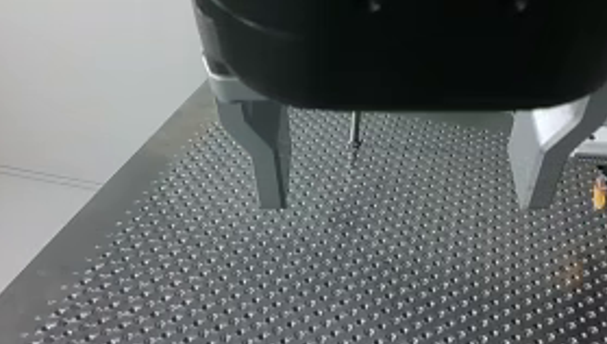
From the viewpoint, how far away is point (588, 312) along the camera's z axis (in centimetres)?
61.7

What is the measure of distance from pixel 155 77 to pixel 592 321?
1.27m

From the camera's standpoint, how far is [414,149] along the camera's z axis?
858 millimetres

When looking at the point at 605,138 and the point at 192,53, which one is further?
the point at 192,53

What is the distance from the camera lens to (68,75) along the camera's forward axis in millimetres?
1717

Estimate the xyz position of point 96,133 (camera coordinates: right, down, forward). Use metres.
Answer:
(-0.545, -0.101, 1.803)

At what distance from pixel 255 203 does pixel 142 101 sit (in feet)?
3.41

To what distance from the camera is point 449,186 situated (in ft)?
2.59

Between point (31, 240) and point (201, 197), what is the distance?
1158mm

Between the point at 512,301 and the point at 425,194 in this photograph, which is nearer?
the point at 512,301

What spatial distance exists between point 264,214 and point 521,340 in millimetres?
299

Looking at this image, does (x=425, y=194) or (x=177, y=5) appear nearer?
(x=425, y=194)

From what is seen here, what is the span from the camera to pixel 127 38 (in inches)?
63.25

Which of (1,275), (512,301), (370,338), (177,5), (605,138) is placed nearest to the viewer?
(605,138)

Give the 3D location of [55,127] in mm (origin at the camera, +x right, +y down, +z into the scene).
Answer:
(-659, -120, 1827)

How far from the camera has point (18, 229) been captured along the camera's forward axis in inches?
70.35

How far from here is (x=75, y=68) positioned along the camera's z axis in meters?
1.70

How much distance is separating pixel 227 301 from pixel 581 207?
1.406ft

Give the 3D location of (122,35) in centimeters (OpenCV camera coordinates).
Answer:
(-42.6, -32.3, 160.5)

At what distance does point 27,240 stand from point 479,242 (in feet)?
4.52

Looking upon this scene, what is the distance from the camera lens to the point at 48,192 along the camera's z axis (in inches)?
75.60

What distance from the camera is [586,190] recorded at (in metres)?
0.79

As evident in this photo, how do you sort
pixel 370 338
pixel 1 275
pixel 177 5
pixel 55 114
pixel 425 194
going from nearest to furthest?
pixel 370 338, pixel 425 194, pixel 177 5, pixel 1 275, pixel 55 114
